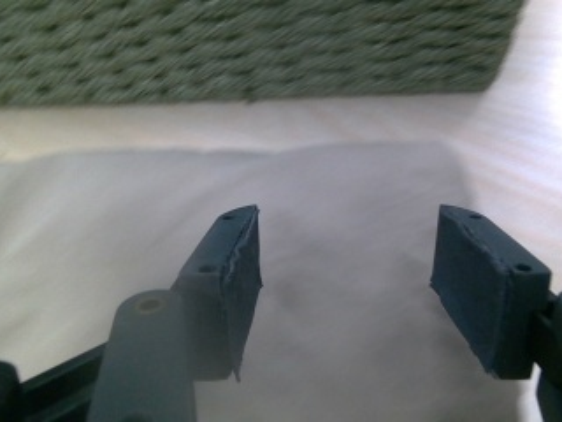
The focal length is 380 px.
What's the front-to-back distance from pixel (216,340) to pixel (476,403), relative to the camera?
4.0 centimetres
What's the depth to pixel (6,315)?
17.5 centimetres
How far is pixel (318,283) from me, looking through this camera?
15.9 centimetres
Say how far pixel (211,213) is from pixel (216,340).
11.4 centimetres
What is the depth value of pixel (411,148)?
18.7 centimetres
